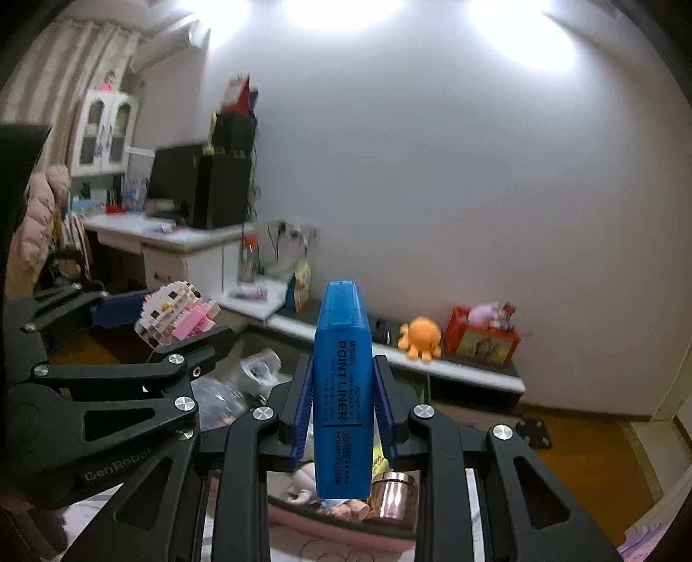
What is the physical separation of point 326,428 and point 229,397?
19.1 cm

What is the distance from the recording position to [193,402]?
0.234ft

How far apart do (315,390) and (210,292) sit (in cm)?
115.6

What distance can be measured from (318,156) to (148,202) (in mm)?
1316

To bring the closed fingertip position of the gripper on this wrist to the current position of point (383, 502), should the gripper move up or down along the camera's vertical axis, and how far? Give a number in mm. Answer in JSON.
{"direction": "down", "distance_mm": 135}

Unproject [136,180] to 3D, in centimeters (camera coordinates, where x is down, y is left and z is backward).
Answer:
(-90.4, 158.0, -147.2)

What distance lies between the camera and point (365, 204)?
118.4 cm

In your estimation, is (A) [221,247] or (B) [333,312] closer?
(B) [333,312]

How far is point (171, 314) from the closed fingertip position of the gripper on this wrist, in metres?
0.103

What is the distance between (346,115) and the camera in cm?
106.0

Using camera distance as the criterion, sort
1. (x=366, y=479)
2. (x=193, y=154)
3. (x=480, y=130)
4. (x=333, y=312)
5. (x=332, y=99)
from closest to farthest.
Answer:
(x=366, y=479), (x=333, y=312), (x=480, y=130), (x=332, y=99), (x=193, y=154)

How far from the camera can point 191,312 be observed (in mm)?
133

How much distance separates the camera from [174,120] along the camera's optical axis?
4.162 ft

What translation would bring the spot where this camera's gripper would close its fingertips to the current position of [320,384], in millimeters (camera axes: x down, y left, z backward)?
(-1, 9, 27)

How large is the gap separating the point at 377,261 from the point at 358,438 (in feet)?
3.928

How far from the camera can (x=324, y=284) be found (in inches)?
53.65

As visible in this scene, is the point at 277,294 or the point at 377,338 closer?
the point at 377,338

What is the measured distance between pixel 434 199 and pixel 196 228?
109.1 centimetres

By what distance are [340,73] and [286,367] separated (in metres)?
1.355

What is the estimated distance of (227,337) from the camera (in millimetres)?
125

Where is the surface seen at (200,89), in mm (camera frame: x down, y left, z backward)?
(-1349, 908, -1158)

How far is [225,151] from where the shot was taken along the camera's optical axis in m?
0.987

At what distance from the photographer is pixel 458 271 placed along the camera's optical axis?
1175mm

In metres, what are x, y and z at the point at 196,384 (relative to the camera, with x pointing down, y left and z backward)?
(0.091, 0.149, -0.237)

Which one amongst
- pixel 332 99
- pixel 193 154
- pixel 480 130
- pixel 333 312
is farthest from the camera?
pixel 193 154

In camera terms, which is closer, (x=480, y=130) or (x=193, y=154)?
(x=480, y=130)

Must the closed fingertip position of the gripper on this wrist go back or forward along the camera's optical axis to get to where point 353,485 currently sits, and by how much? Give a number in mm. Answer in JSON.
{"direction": "back", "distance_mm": 43}
